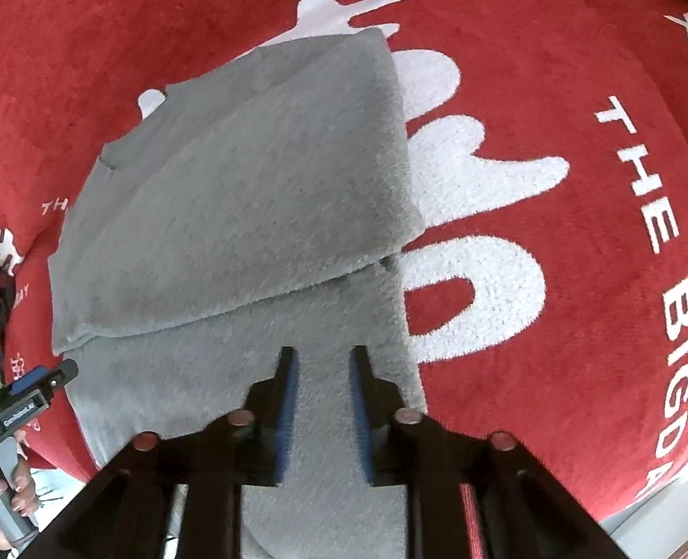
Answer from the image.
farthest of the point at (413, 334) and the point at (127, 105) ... point at (127, 105)
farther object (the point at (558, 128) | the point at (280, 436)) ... point at (558, 128)
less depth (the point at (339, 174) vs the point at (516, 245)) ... point at (516, 245)
